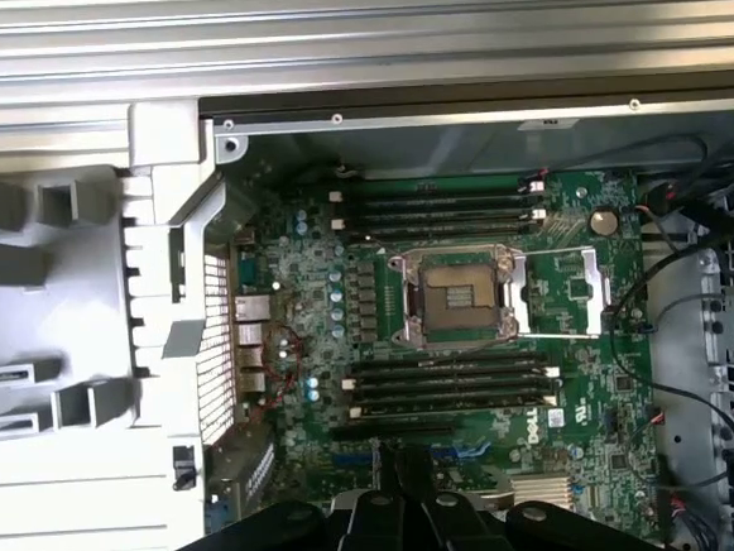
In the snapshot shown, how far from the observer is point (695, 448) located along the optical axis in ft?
1.25

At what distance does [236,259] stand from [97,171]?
0.456 feet

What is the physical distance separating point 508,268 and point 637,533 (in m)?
0.23

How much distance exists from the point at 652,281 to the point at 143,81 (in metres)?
0.43

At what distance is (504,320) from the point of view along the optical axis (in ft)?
1.23

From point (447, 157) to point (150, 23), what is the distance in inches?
10.72

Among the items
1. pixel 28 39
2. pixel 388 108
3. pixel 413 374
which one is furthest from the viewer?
pixel 28 39

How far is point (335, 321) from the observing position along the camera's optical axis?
0.37 meters

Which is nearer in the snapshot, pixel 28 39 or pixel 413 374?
pixel 413 374

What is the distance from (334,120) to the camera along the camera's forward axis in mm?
227

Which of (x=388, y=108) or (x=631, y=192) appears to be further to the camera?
(x=631, y=192)

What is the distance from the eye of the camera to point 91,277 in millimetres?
381

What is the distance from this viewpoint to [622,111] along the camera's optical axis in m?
0.23

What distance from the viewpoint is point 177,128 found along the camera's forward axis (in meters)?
0.22

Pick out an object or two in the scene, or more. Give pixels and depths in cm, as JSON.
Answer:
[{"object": "motherboard", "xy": [464, 386], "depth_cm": 37.1}, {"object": "bare processor socket", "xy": [456, 298], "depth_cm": 37.7}]

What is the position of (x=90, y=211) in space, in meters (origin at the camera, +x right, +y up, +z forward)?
(-0.203, 0.047, 0.360)

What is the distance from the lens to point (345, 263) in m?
0.38

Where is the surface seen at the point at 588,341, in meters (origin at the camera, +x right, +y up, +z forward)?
(0.169, -0.051, 0.380)
